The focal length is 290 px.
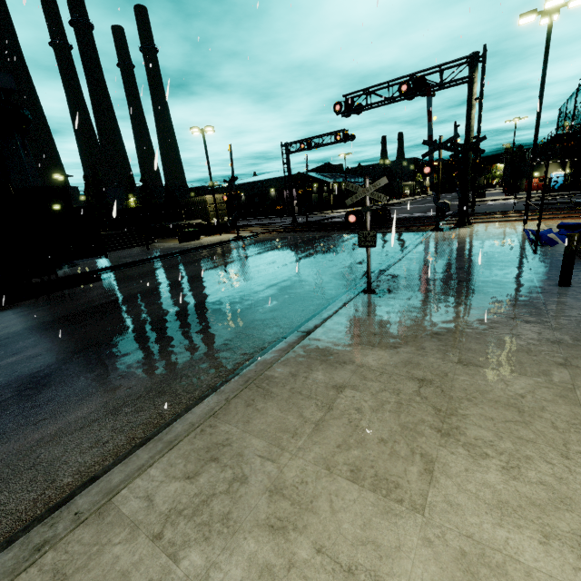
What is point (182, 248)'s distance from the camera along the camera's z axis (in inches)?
881

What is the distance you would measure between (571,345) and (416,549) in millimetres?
4173

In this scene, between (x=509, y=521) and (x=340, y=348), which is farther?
(x=340, y=348)

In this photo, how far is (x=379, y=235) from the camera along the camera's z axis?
64.8 feet

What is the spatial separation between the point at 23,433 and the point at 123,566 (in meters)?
3.24

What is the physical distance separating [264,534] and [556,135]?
59139mm

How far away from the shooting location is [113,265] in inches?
682

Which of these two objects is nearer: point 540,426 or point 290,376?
point 540,426

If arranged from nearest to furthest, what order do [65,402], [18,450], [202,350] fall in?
1. [18,450]
2. [65,402]
3. [202,350]

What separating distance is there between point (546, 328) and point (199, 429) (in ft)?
18.9

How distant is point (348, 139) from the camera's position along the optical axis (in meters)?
28.4

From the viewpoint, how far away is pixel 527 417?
3.17 metres

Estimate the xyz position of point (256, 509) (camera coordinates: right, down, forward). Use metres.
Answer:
(-0.29, 1.89, 2.51)

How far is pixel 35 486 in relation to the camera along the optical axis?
130 inches

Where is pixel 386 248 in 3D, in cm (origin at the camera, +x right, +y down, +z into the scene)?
(495, -218, 1501)

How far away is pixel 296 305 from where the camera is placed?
8141 millimetres

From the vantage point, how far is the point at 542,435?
2928 millimetres

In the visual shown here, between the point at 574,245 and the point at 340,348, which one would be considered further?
the point at 574,245

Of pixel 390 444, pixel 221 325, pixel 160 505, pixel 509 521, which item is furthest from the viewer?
pixel 221 325

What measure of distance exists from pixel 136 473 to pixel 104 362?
3828 mm

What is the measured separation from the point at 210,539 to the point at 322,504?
948mm

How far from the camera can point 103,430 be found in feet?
13.3

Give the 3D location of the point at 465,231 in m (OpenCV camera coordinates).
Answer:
(9.46, -3.17, 15.73)
